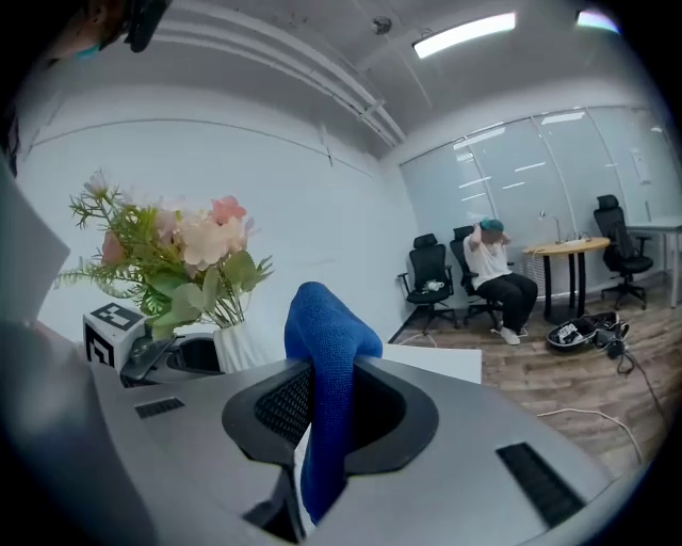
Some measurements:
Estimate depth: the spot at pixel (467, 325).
The spot at pixel (467, 325) sits about 1.49 m away.

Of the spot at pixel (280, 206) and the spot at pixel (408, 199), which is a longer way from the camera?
The spot at pixel (408, 199) is the farther one.

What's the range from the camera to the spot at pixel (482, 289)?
Depth: 1.27 m.

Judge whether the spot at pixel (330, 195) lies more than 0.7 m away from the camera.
yes

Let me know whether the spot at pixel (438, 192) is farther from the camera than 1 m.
yes

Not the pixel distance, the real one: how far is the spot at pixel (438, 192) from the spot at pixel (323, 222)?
Close to 1.77 m.

